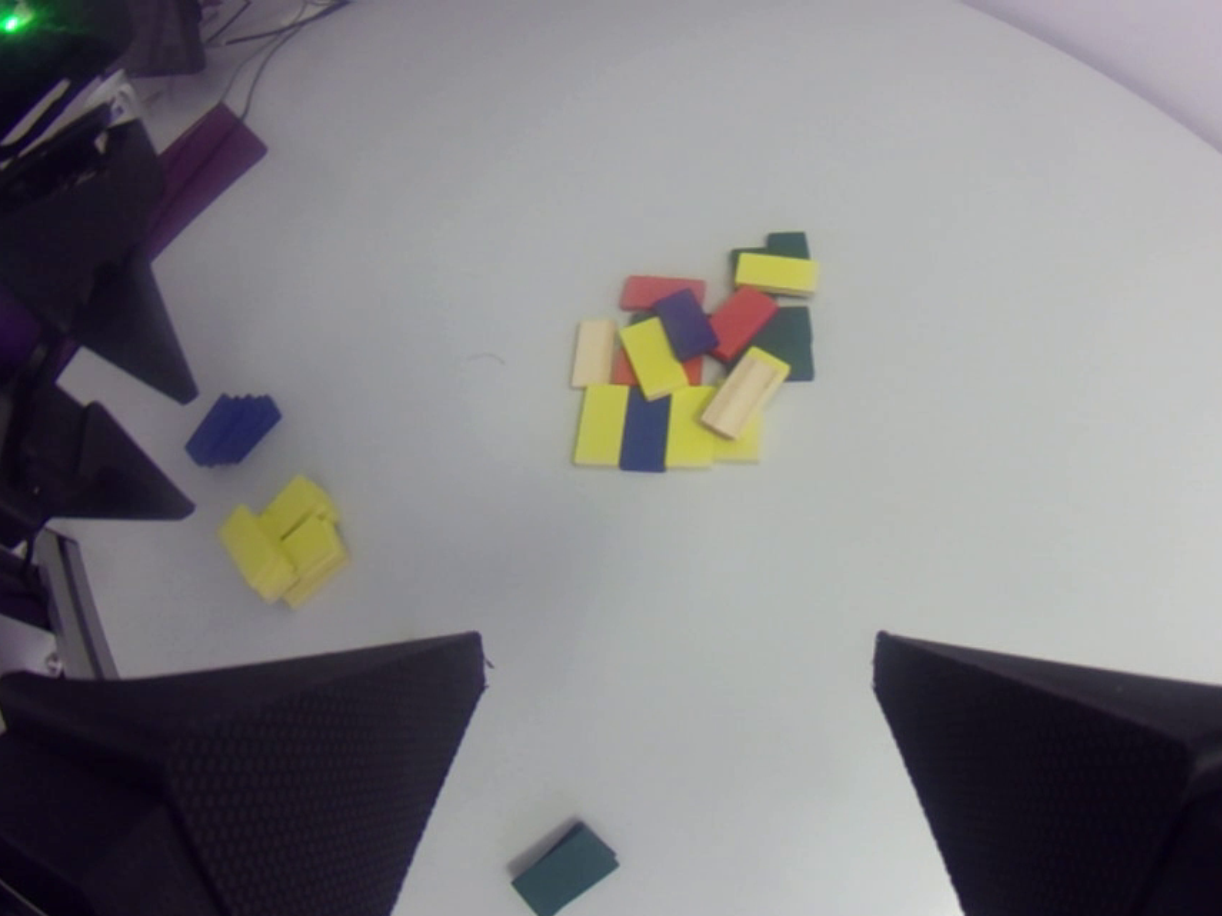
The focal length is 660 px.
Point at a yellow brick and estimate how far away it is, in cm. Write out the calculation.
Position in the image: (778, 273)
Endpoints: (736, 268), (817, 279)
Span in the image = √((817 - 736)² + (279 - 268)²) = 82 px
Real span ≈ 4.2 cm
Distance = focal length × real span / span in the image = 660 × 4.2 / 82 = 33.8 cm
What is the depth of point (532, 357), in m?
0.330
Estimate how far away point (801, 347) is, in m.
0.312
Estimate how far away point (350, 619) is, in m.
0.283
